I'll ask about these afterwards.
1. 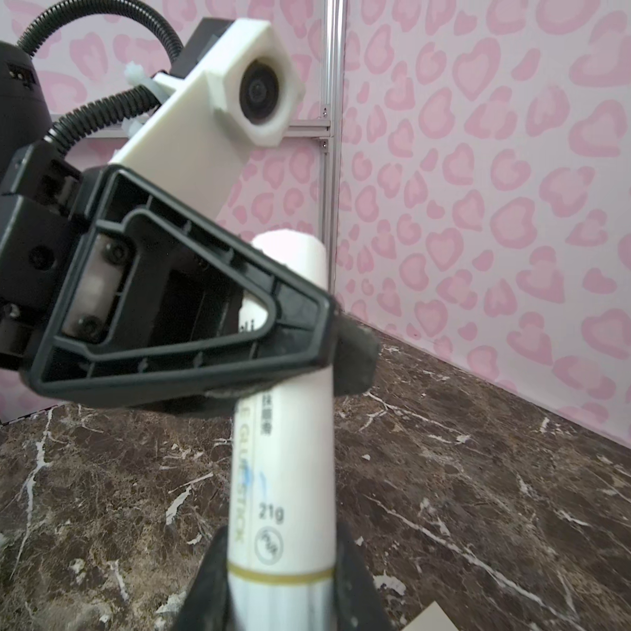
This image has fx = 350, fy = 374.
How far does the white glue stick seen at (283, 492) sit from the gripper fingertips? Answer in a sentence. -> From the end effector fingertips to the white glue stick seen at (283, 492) it is 2.6 centimetres.
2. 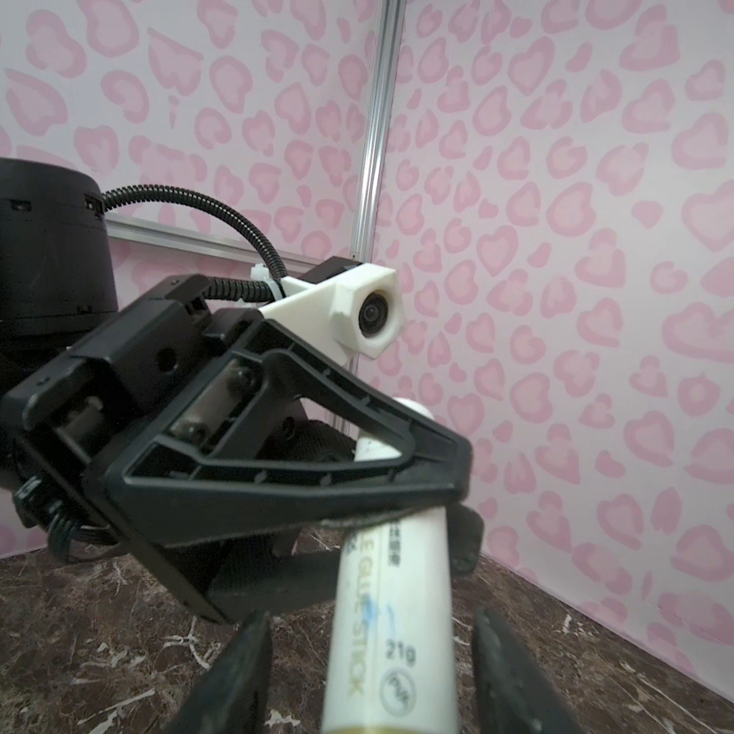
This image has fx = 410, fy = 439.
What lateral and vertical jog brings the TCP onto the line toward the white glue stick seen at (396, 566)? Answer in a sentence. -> For the TCP to aim directly at the white glue stick seen at (396, 566), the required in-plane correction is 0.7 centimetres to the right and 1.3 centimetres up.
